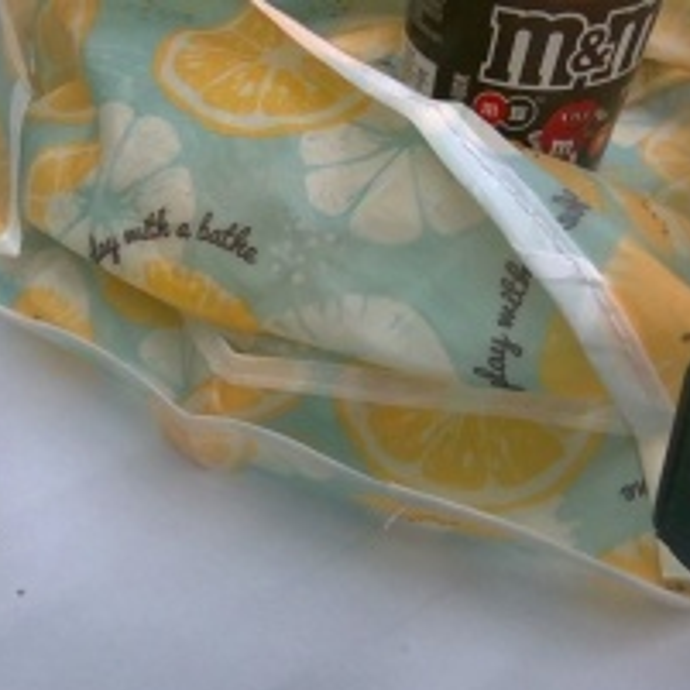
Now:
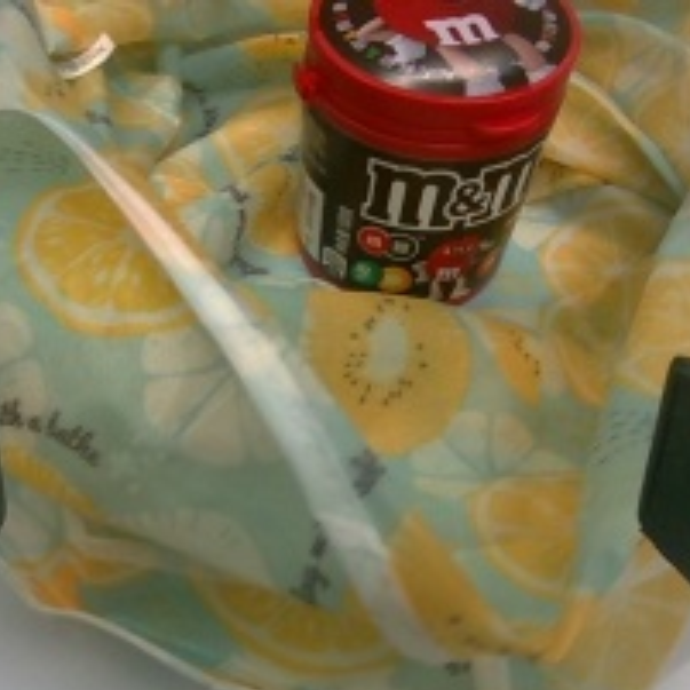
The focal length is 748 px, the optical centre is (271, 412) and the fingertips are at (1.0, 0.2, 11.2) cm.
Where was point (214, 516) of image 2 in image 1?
[385, 302]
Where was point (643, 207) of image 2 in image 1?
out of view
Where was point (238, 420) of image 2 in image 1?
[414, 191]
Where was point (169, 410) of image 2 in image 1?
[335, 193]
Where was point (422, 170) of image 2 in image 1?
[549, 14]
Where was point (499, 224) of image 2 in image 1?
[616, 90]
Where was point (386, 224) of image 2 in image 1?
[505, 87]
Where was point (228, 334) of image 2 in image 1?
[404, 103]
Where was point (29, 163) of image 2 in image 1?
[155, 14]
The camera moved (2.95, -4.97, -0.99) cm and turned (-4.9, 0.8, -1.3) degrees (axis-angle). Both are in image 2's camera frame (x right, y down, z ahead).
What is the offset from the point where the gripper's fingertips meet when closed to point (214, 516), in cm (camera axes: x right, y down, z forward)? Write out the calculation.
In image 1: (385, 302)
Lens distortion: small
Corrected for the turn = (385, 302) rotated by (4.9, -0.8, 1.3) degrees = (379, 239)
Disparity in y = 239 - 516 = -277 px
Pixels from centre = 239 - 412 = -173 px
Depth = (focal length * move down - pixels from centre * move ahead) / disparity = (748 * (-4.97) - (-173) * (-0.99)) / (-277) = (-3717.56 - 171.27) / (-277) = -3888.83 / (-277) = 14.0 cm
Right of the camera = (x - centre x) * depth / focal length = (214 - 271) * 14.0 / 748 = -1.1 cm
Down from the camera = (y - centre y) * depth / focal length = (516 - 412) * 14.0 / 748 = 1.9 cm
From the fingertips = (right, down, depth) - fingertips = (-1.1, 1.9, 14.0) - (1.0, 0.2, 11.2) = (-2.1, 1.7, 2.8) cm
Between the fingers? no
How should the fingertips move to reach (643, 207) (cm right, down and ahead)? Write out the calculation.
In image 1: out of view, so can't triangulate
Estimated depth ≈ 23.3 cm
Right of the camera = (x - centre x) * depth / focal length = (643 - 271) * 23.3 / 748 = 11.6 cm
Down from the camera = (y - centre y) * depth / focal length = (207 - 412) * 23.3 / 748 = -6.4 cm
From the fingertips = (right, down, depth) - fingertips = (11.6, -6.4, 23.3) - (1.0, 0.2, 11.2) = (10.6, -6.6, 12.1) cm
Between the fingers? no
